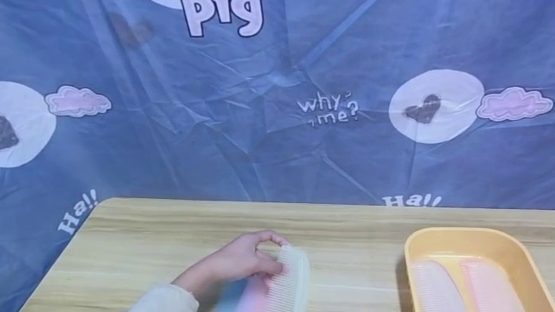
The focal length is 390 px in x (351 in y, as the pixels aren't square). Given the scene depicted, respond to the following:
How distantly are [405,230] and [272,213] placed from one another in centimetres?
23.0

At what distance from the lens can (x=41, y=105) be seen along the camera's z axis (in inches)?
23.56

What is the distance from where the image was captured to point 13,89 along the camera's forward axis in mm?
560

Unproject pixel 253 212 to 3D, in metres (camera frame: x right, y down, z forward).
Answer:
(-0.042, 0.113, 0.702)

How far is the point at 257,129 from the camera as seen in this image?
610 millimetres

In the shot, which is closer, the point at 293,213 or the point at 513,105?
the point at 513,105

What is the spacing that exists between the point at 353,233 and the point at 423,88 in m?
0.277

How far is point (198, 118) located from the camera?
0.604m

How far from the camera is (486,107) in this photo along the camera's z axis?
21.09 inches

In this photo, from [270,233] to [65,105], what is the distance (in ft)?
1.201

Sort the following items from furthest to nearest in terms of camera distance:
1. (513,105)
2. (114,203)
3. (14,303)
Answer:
(114,203)
(14,303)
(513,105)

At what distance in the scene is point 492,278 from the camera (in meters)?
0.521

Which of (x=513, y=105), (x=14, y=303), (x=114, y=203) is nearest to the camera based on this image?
(x=513, y=105)

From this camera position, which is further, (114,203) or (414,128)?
(114,203)

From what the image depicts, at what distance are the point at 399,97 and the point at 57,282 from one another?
59.0 centimetres

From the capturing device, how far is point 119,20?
1.670 ft

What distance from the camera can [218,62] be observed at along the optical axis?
0.537m

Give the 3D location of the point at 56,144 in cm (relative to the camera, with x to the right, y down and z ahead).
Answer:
(-34.0, -1.8, 63.3)

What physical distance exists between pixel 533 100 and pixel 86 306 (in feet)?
2.288

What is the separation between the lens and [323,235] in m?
0.635

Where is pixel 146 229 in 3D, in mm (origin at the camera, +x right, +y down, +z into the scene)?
(-220, 140, 673)

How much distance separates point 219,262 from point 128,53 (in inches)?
12.76
